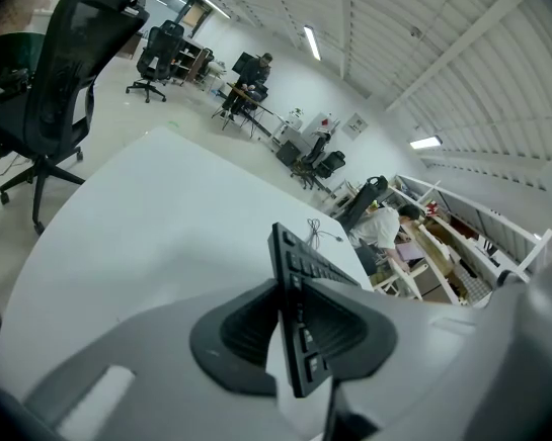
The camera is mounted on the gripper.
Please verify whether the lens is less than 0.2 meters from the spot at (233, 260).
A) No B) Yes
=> A
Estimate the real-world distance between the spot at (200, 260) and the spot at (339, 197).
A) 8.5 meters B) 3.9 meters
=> B
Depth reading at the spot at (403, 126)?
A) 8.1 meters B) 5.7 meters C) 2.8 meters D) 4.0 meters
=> C
